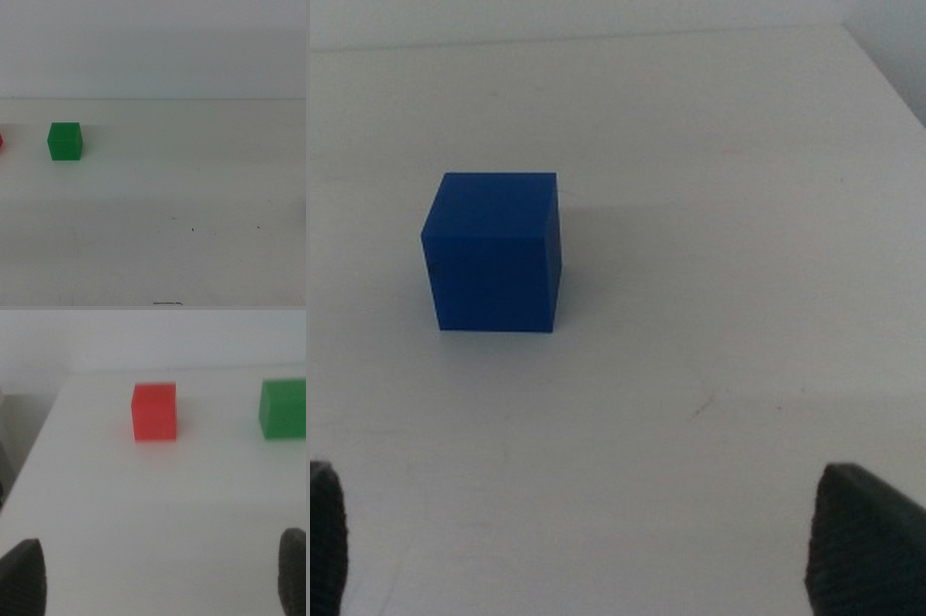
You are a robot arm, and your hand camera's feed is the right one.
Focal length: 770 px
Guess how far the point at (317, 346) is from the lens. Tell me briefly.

Around 32.4 centimeters.

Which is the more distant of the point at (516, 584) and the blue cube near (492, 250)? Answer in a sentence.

The blue cube near (492, 250) is the farther one.

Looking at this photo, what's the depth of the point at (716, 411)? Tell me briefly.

Depth: 29.7 centimeters.

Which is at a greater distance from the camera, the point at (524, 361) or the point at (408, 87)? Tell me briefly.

The point at (408, 87), I'd say.

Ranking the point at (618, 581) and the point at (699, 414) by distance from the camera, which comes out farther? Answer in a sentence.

The point at (699, 414) is the more distant one.

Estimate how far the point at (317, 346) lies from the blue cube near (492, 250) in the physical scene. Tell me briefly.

Best guess: 9.1 centimeters.

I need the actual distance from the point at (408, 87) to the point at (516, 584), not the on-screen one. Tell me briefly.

Estimated: 40.7 centimeters.

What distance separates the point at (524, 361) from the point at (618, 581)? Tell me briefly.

10.7 centimeters or so.

